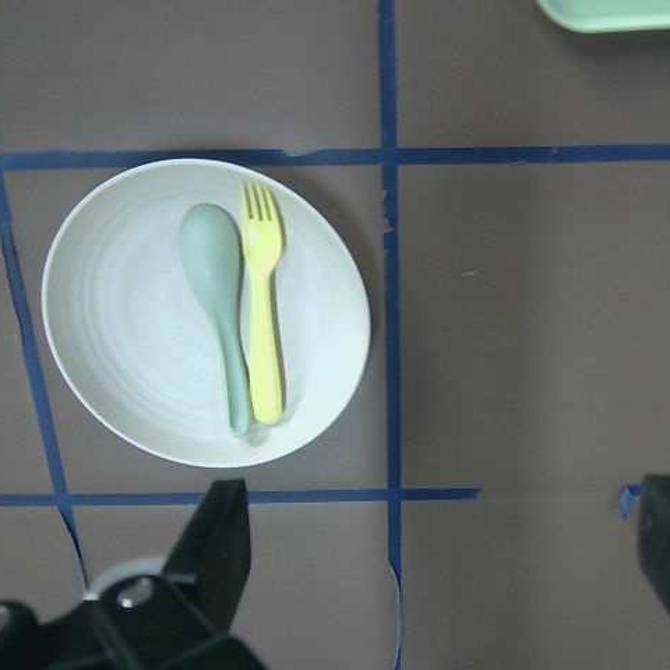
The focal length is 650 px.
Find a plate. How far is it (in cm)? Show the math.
Pixel: (120, 351)
Opposite edges: (55, 238), (356, 389)
Size in the image = sqrt((356 - 55)^2 + (389 - 238)^2) = 337 px
Actual size: about 20.2 cm
Depth = focal length * actual size / size in the image = 650 * 20.2 / 337 = 39.0 cm
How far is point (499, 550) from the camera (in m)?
0.49
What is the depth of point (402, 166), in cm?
39.7
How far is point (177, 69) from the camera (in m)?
0.38
